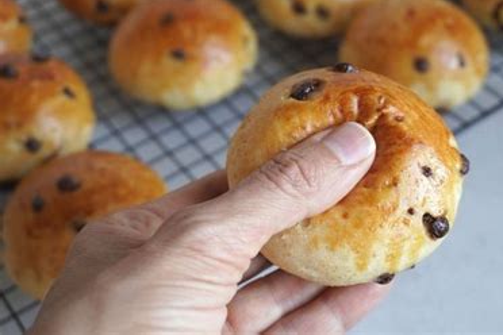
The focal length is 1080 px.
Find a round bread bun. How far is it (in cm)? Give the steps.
Pixel: (384, 191)
Edge pixels: (287, 80), (419, 258)
Size in pixels = √((419 − 287)² + (258 − 80)²) = 222 px
Real size ≈ 7.6 cm
Depth = focal length × real size ÷ size in pixels = 1080 × 7.6 ÷ 222 = 37.0 cm
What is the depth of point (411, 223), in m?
0.366
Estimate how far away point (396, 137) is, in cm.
37.0
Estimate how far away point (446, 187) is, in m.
0.374
